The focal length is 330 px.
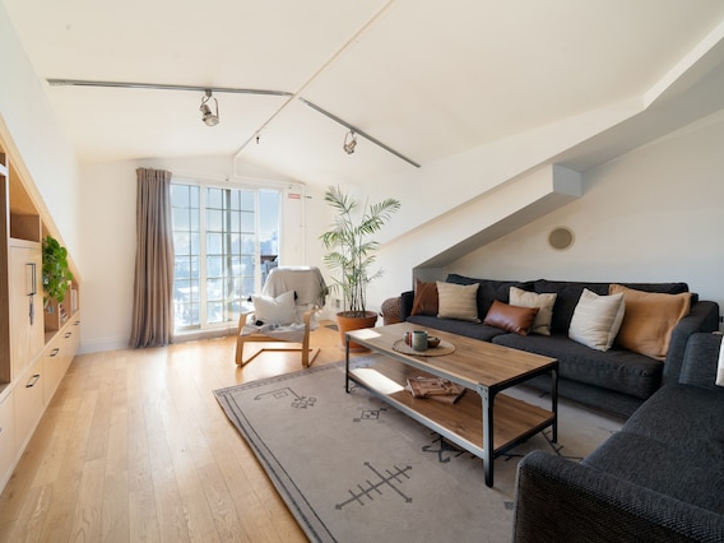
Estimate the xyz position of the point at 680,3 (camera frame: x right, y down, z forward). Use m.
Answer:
(1.47, -1.24, 1.52)

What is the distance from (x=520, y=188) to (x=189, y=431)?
319 cm

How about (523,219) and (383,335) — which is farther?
(523,219)

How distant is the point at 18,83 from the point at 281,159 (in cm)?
277

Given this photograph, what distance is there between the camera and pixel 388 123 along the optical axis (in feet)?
9.74

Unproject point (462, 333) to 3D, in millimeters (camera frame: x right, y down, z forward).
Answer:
(900, 558, 2964)

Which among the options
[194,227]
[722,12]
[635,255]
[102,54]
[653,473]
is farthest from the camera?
[194,227]

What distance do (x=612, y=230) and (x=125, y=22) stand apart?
3.83 meters

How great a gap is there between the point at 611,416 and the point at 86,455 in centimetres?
314

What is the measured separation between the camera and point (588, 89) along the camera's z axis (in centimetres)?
210

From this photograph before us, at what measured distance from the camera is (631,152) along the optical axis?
288 centimetres

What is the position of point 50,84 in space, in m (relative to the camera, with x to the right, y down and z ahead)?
(-1.94, -1.16, 2.04)

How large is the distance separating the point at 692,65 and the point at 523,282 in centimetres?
202

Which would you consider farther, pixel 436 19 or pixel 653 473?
pixel 436 19

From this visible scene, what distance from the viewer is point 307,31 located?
1.96 metres

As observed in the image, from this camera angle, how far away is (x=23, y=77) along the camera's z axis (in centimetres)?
172

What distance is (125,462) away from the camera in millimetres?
1727

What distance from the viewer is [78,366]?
3.15 m

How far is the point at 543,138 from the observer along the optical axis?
2.57m

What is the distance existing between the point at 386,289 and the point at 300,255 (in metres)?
1.48

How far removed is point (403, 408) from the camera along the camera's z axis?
75.8 inches

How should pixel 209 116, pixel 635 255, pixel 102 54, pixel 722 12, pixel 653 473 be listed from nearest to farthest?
pixel 653 473, pixel 722 12, pixel 102 54, pixel 209 116, pixel 635 255

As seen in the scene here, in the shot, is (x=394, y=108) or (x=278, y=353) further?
(x=278, y=353)
